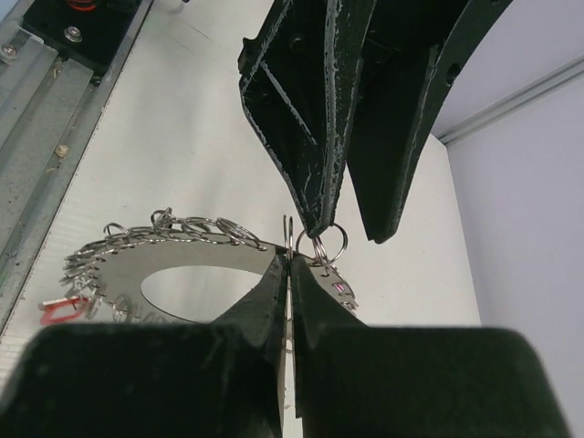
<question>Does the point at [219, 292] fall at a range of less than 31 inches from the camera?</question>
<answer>yes</answer>
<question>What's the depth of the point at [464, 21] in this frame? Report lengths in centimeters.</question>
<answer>Looks like 14.1 centimeters.</answer>
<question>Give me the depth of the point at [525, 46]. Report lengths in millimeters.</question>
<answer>I'd estimate 704 millimeters.</answer>
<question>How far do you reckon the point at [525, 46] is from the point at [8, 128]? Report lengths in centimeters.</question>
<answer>~85.6 centimeters</answer>
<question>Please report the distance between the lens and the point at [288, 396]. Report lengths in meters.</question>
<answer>0.094 meters.</answer>
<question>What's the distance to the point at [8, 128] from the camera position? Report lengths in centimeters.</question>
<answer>26.8 centimeters or so.</answer>
